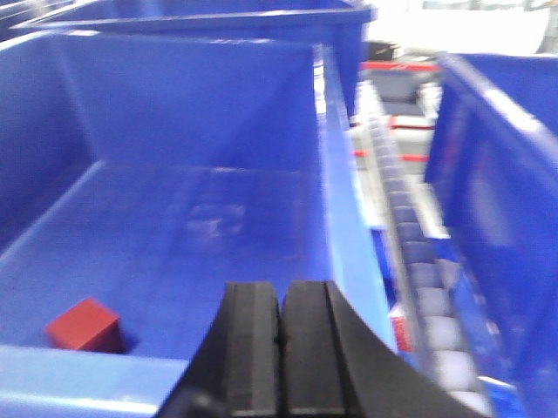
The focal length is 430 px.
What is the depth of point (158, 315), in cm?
36.4
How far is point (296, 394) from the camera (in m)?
0.075
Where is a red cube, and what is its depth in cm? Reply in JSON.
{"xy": [88, 326], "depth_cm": 31.1}
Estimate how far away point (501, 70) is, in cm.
50.6
